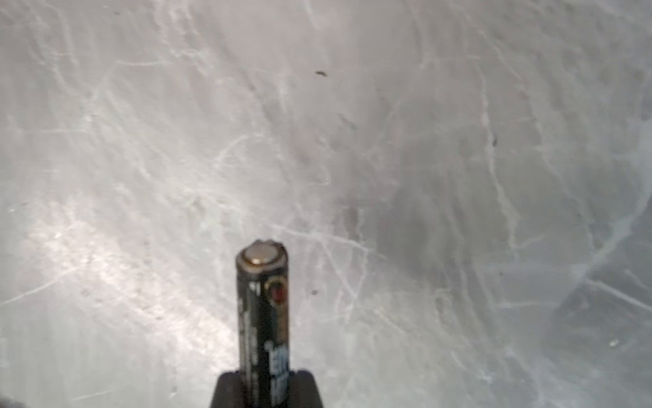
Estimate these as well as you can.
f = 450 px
Judging from the image, how far is the spot at pixel x=88, y=192 from the spot at pixel x=640, y=326, in millimetres? No need to be exact.
about 182 mm
Find the depth of the spot at pixel x=430, y=166. I need it in millimetres. No need to be exact.
about 146 mm
Estimate how far from the lens the spot at pixel x=181, y=277 is. I need it in millimetres. No need to be exact.
about 154 mm
How much distance separates the camera from the spot at pixel x=511, y=124, in millimetres? No need to be exact.
about 144 mm
In this picture, how far from the camera is the spot at pixel x=475, y=229, in millimetres? No need to be exact.
about 151 mm
How far does the spot at pixel x=640, y=326 lie from the point of view of this shot, in millimetres? No need to be exact.
about 157 mm
